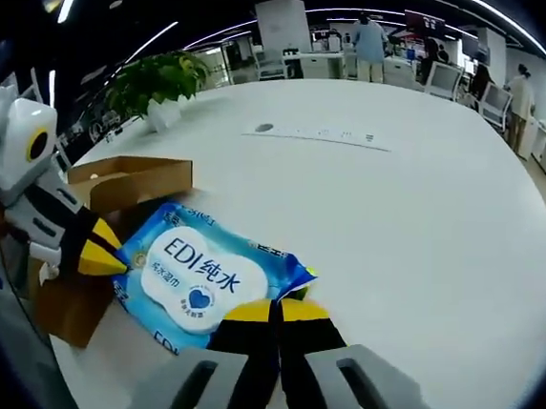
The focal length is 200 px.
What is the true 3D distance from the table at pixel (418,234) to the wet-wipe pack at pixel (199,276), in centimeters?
~21.0 cm
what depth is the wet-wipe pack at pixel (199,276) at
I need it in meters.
~0.137 m
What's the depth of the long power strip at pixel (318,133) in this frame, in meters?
~0.345 m
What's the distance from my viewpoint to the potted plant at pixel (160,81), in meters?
~0.468 m
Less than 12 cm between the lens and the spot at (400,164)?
No
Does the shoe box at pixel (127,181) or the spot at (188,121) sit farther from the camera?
The spot at (188,121)
